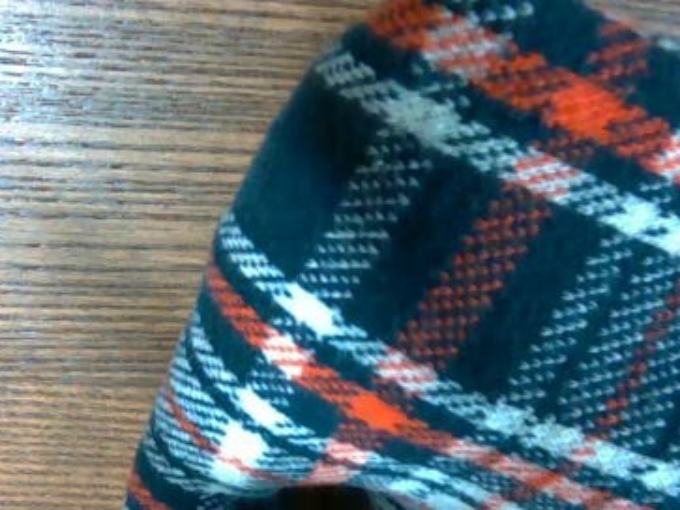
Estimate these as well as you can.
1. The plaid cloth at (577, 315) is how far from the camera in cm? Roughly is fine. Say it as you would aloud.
nine centimetres
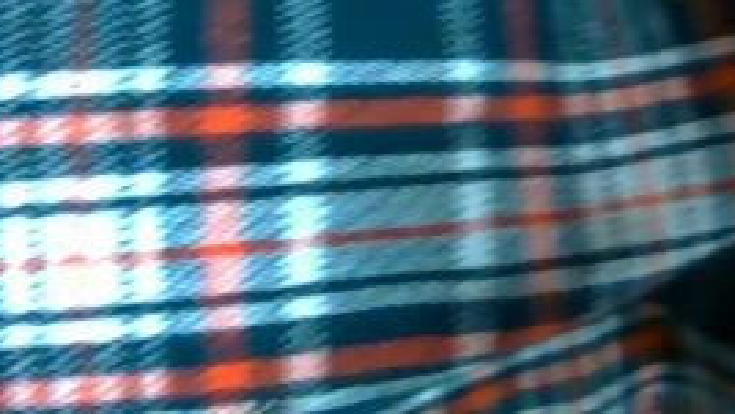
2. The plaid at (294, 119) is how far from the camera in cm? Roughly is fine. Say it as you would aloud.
eighteen centimetres
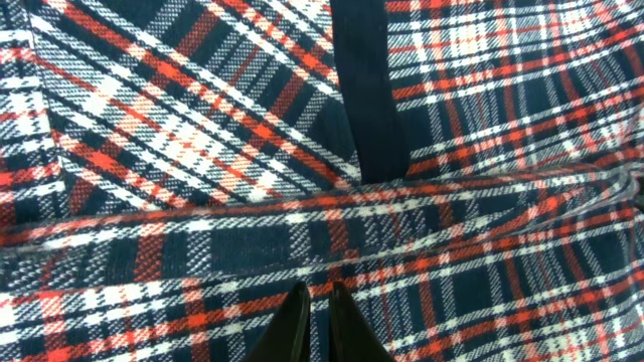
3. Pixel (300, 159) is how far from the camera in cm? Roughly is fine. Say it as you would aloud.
thirteen centimetres
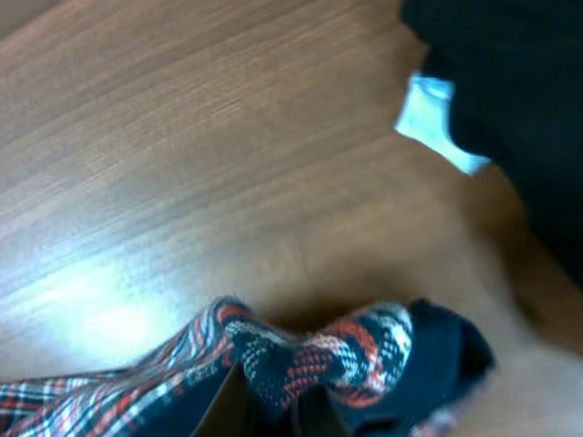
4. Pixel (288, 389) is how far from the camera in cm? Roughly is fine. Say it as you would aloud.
seven centimetres
